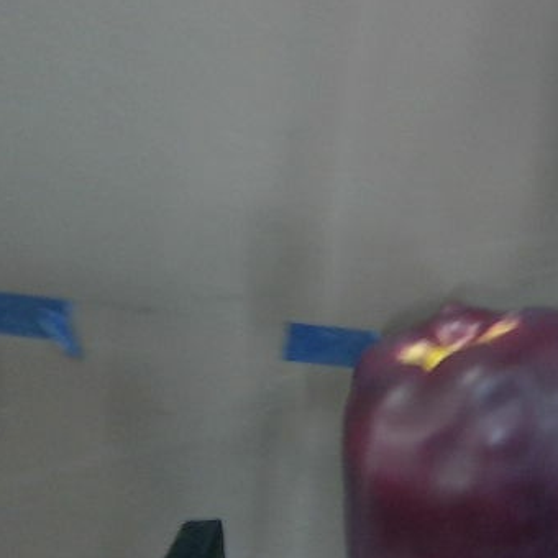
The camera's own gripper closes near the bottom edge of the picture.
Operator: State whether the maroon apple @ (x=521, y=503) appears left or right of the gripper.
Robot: Right.
